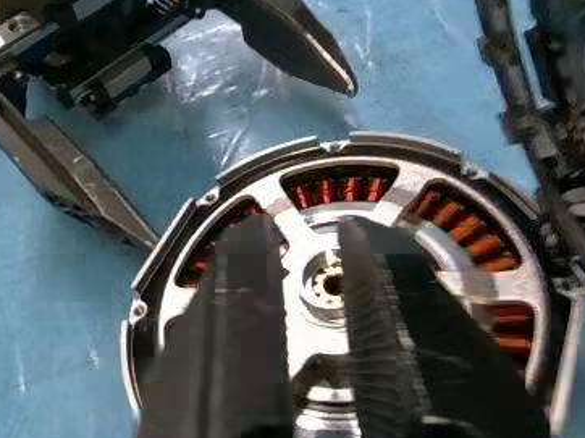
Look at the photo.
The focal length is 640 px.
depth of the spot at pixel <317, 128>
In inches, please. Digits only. 9.3
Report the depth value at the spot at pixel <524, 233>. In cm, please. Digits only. 13.6
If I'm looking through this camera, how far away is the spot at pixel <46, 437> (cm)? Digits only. 19.0
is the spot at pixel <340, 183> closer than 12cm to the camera No.
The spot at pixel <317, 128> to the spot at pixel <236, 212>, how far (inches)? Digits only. 3.4
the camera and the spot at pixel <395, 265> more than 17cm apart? No.
